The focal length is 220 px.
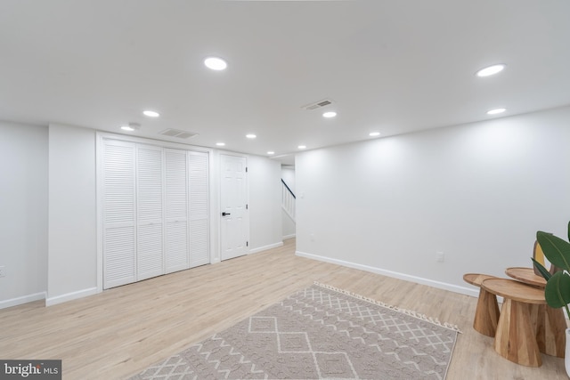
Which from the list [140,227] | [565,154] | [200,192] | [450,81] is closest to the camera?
[450,81]

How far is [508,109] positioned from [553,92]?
424 mm

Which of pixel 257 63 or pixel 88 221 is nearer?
pixel 257 63

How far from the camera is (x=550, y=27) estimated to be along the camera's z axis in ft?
4.14

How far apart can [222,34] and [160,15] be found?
32cm

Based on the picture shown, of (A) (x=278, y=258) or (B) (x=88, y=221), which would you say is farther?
(A) (x=278, y=258)

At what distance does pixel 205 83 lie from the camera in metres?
1.89

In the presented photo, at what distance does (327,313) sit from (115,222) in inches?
132

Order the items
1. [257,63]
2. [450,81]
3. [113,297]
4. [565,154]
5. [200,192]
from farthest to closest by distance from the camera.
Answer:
[200,192] → [113,297] → [565,154] → [450,81] → [257,63]

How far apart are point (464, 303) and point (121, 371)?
372cm

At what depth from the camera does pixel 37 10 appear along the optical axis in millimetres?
1122

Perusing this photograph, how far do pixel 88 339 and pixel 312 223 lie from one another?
3.79m

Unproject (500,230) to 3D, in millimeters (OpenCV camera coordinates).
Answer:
(2756, 525, 2850)

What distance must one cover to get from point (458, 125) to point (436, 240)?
1.70 metres

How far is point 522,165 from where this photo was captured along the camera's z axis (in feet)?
8.94

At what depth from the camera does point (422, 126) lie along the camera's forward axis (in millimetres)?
3268

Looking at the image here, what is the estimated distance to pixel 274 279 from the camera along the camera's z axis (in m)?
3.65

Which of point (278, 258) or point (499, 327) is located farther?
point (278, 258)

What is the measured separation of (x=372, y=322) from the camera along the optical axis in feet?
7.88

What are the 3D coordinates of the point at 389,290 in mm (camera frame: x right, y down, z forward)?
(1514, 1456, 3217)

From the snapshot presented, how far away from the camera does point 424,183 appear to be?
3438 millimetres

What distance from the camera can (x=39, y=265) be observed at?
3.12 metres

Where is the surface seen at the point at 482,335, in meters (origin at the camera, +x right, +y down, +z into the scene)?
(1.94, 1.43, 2.19)
